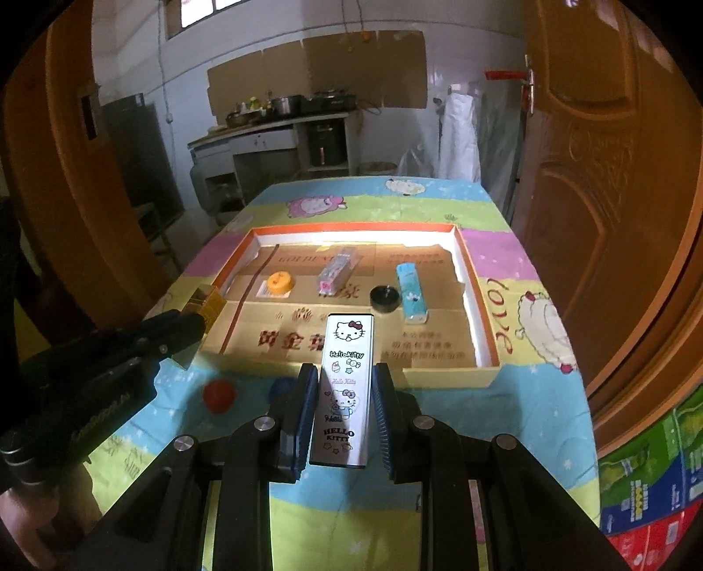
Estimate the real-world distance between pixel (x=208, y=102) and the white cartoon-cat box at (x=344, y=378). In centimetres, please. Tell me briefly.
Between pixel (x=208, y=102) and the white cartoon-cat box at (x=344, y=378), the distance is 271.3 cm.
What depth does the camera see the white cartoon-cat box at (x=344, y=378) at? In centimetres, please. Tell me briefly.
The white cartoon-cat box at (x=344, y=378) is at a depth of 12.3 cm.
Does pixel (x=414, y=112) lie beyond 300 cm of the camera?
nope
